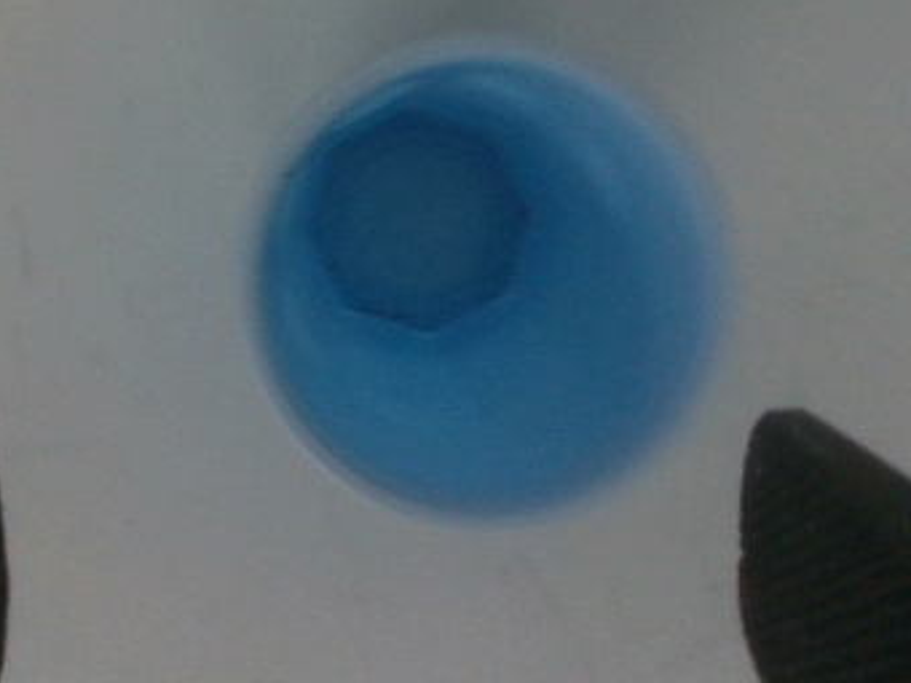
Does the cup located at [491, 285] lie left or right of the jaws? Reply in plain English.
The cup located at [491, 285] is positioned to the gripper's right.
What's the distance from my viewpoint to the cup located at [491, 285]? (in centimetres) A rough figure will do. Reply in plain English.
In camera coordinates, the cup located at [491, 285] has a depth of 26 cm.
